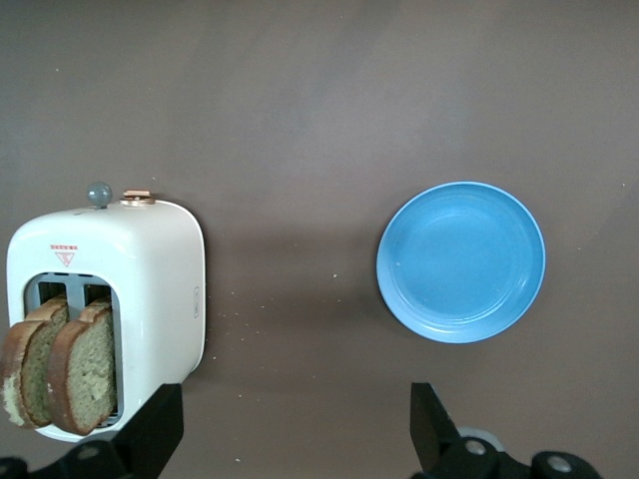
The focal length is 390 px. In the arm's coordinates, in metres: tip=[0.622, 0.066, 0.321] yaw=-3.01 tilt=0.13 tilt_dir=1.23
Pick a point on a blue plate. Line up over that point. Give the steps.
Blue plate: pixel (462, 251)
Spot straight below the gripper: (329, 240)
Offset right in the picture ≈ 0.164 m
Offset up in the picture ≈ -0.016 m
Picture right, in the arm's axes = (cos(yaw), sin(yaw)) = (cos(-3.01), sin(-3.01)) = (-0.991, -0.131)
Picture up, in the arm's axes = (-sin(yaw), cos(yaw)) = (0.131, -0.991)
Move = offset right × picture right + offset up × picture up = 0.164 × (-0.991, -0.131) + (-0.016) × (0.131, -0.991) = (-0.165, -0.006) m
Target = tip + move = (0.622, 0.066) + (-0.165, -0.006) = (0.457, 0.060) m
Distance to move = √((-0.165)² + (-0.006)²) = 0.165 m
Lined up to begin with (within 0.02 m)? 0.165 ≥ 0.02, so no
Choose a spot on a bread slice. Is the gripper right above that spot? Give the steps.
Bread slice: pixel (30, 338)
Spot straight below the gripper: (329, 240)
Offset right in the picture ≈ -0.234 m
Offset up in the picture ≈ -0.039 m
Picture right, in the arm's axes = (cos(yaw), sin(yaw)) = (cos(-3.01), sin(-3.01)) = (-0.991, -0.131)
Picture up, in the arm's axes = (-sin(yaw), cos(yaw)) = (0.131, -0.991)
Move = offset right × picture right + offset up × picture up = -0.234 × (-0.991, -0.131) + (-0.039) × (0.131, -0.991) = (0.227, 0.069) m
Target = tip + move = (0.622, 0.066) + (0.227, 0.069) = (0.849, 0.135) m
Distance to move = √(0.227² + 0.069²) = 0.237 m
Lined up (within 0.02 m)? 0.237 ≥ 0.02, so no
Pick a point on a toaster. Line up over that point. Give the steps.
Toaster: pixel (134, 248)
Spot straight below the gripper: (329, 240)
Offset right in the picture ≈ -0.164 m
Offset up in the picture ≈ 0.025 m (measured in the arm's xy plane; from this camera angle, the point appears below the landing spot)
Picture right, in the arm's axes = (cos(yaw), sin(yaw)) = (cos(-3.01), sin(-3.01)) = (-0.991, -0.131)
Picture up, in the arm's axes = (-sin(yaw), cos(yaw)) = (0.131, -0.991)
Move = offset right × picture right + offset up × picture up = -0.164 × (-0.991, -0.131) + 0.025 × (0.131, -0.991) = (0.166, -0.003) m
Target = tip + move = (0.622, 0.066) + (0.166, -0.003) = (0.788, 0.063) m
Distance to move = √(0.166² + (-0.003)²) = 0.166 m
Lined up to begin with (within 0.02 m)? 0.166 ≥ 0.02, so no
